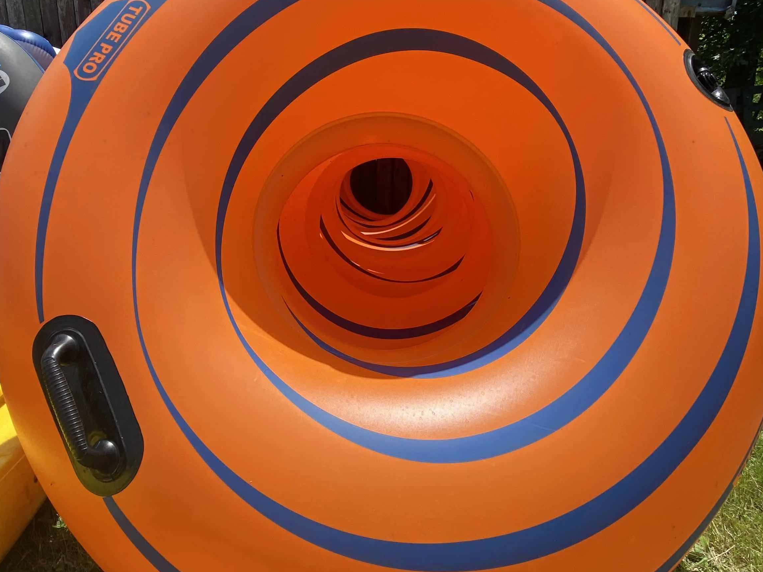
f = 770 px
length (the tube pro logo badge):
5.5 inches.
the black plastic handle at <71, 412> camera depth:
37.7 inches.
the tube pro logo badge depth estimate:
42.1 inches.
